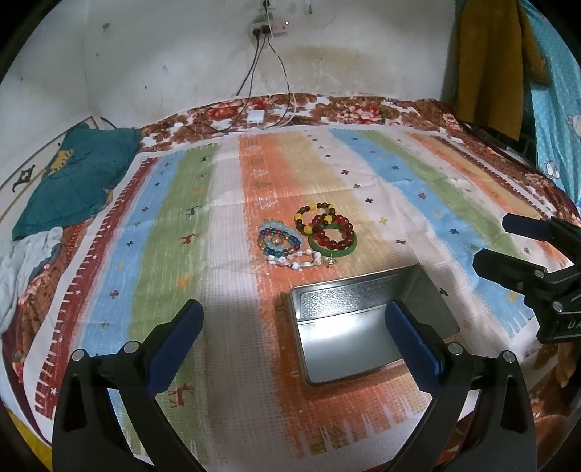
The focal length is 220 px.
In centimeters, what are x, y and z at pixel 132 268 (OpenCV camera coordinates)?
(-26.1, 4.6, 29.0)

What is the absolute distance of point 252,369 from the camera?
0.642ft

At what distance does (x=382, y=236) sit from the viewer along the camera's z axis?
0.34 m

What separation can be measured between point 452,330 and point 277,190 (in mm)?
382

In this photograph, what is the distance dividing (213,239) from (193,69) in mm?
945

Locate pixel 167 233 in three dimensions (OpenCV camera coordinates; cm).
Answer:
(-22.4, -1.1, 34.9)

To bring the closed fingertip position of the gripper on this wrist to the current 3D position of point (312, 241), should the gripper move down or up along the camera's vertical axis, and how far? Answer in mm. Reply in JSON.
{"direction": "up", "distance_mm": 33}

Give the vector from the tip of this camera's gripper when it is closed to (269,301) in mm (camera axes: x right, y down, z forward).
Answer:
(-29, 38, 127)

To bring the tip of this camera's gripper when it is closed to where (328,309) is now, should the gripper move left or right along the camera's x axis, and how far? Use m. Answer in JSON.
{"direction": "right", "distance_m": 0.036}

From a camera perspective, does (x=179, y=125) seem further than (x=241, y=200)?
Yes

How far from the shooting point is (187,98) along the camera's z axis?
82.3cm

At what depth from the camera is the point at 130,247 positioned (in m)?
0.33

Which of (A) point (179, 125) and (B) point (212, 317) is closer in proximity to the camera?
(B) point (212, 317)

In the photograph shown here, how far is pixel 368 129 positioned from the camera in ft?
2.49

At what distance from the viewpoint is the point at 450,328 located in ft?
0.49

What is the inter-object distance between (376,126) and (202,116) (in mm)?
758

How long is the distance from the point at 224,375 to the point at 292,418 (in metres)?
0.08

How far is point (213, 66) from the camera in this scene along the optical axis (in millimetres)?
750

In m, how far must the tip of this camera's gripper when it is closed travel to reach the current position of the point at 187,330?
0.07

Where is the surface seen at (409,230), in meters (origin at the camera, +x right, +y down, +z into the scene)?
(0.197, -0.017, 0.345)

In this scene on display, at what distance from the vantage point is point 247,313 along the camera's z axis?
0.803 ft

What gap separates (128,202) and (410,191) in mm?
667

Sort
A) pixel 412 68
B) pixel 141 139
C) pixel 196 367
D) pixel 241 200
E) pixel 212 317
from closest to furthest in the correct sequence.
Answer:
pixel 196 367 → pixel 212 317 → pixel 241 200 → pixel 141 139 → pixel 412 68

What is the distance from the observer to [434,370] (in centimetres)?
5.5

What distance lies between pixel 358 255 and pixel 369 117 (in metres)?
0.81

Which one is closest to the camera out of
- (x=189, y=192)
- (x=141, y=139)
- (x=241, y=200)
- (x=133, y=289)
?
(x=133, y=289)

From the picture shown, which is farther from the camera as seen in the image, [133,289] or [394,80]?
[394,80]
